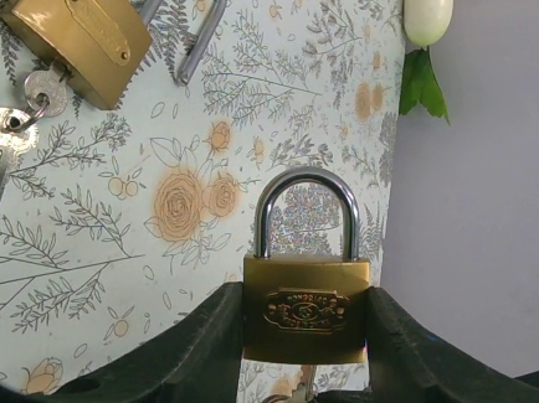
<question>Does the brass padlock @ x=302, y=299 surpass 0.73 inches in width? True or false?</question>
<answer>True.</answer>
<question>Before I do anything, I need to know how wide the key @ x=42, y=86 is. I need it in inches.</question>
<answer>0.7 inches.</answer>
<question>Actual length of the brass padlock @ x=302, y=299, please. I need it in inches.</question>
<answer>2.2 inches.</answer>
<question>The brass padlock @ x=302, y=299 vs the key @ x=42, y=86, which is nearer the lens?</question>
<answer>The brass padlock.</answer>
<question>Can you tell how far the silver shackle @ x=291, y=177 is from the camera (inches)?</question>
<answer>5.6 inches.</answer>
